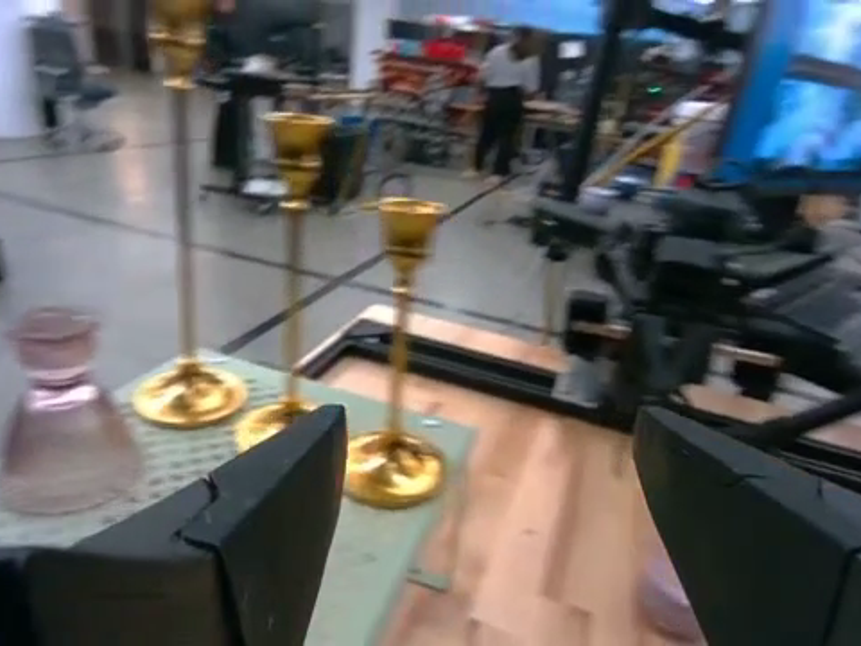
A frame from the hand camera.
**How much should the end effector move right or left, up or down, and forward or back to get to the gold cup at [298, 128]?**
Left: 79 mm; up: 51 mm; forward: 197 mm

